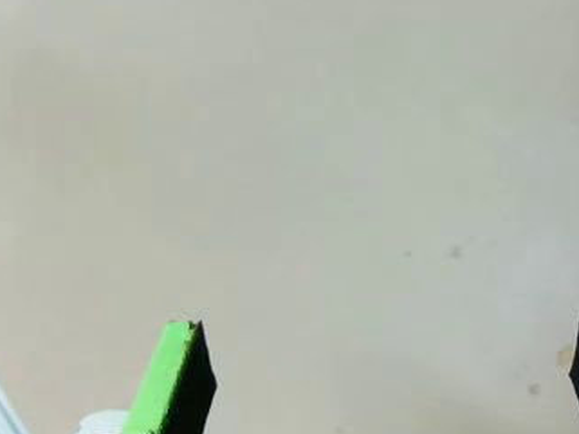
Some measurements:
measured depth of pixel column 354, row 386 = 0.35 metres
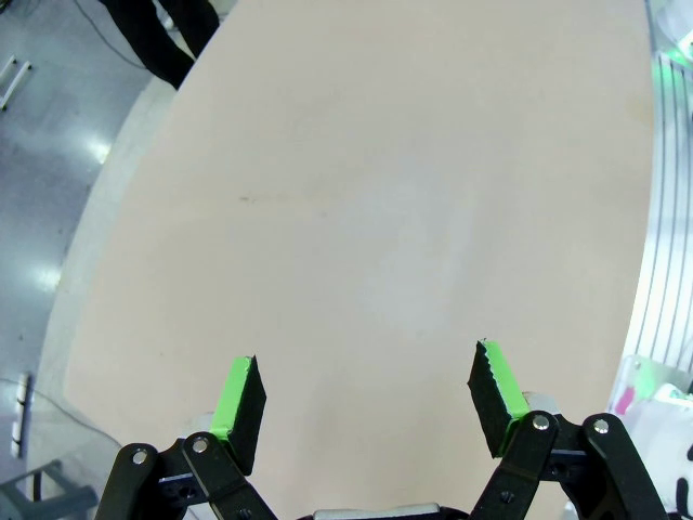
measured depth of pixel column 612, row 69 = 0.38 metres
